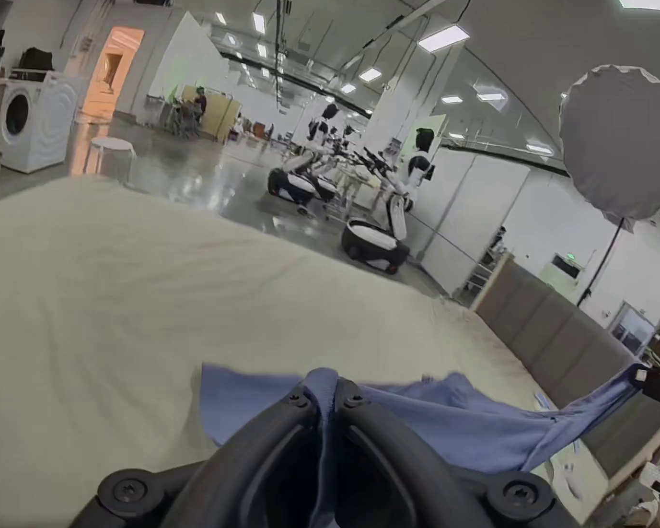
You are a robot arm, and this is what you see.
Is the surface at [353, 69] located more distant from the camera compared to the surface at [157, 143]?
Answer:
Yes.
What is the depth value of the surface at [287, 53]? (in meters) Leave out the unit.
Answer:
6.5
I'd like the distance from the camera to the surface at [261, 52]. (in meters) Leave out the unit.
Answer:
6.3
Is the separation between the surface at [492, 114] and the camera under 5 m?
Answer:
No.
distance from camera to the surface at [286, 165]? (in meters) Leave out the unit.
Answer:
3.8
Could you tell me how far apart the surface at [492, 114] and the surface at [287, 53] really are? (in meters) Leave out the unit.
Answer:
6.7
